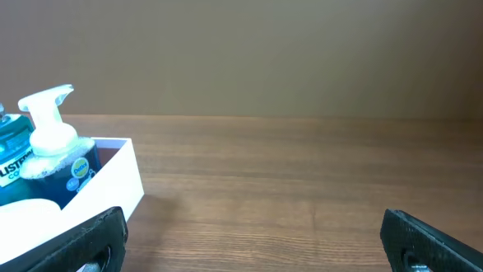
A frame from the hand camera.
axial distance tip to the box @ (113,189): 17.5 centimeters
L/R offset to the box @ (113,189): 17.2 centimeters left
